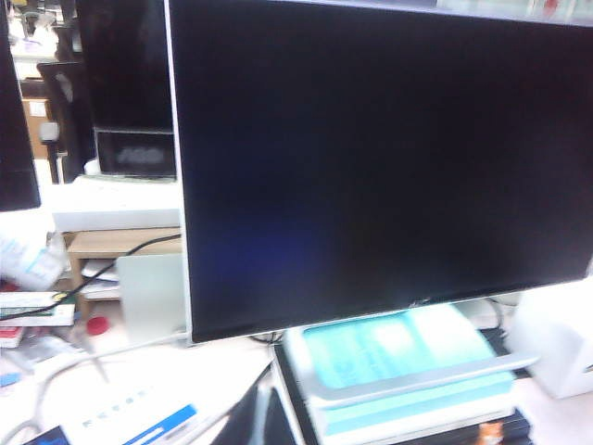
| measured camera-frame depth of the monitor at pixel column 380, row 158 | 39.2 centimeters |
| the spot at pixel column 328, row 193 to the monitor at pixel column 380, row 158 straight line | 5.8 centimeters |
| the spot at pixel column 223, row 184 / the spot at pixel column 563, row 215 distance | 39.4 centimeters |
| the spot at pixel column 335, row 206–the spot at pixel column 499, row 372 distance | 33.3 centimeters |
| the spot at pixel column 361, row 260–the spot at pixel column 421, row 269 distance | 7.6 centimeters |
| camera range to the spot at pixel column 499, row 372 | 54.2 centimeters |
